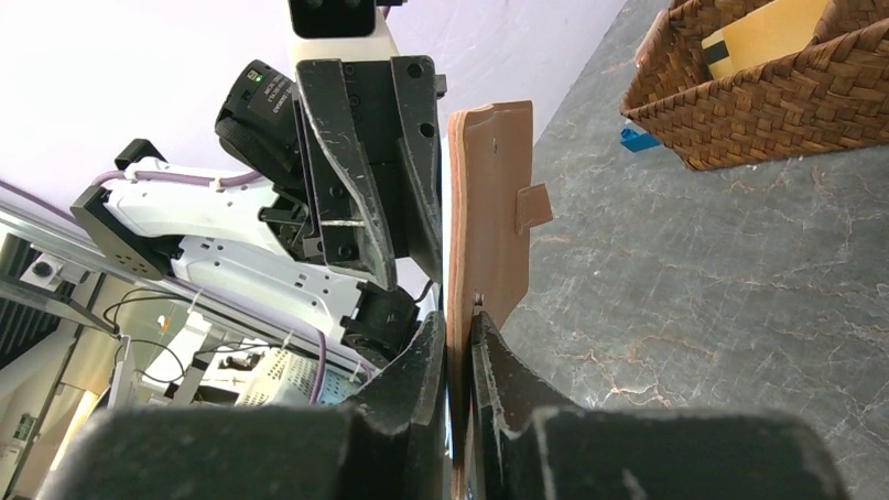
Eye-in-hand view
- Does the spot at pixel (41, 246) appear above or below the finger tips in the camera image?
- above
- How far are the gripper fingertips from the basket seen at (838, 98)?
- 8.8 in
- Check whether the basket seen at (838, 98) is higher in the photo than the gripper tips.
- yes
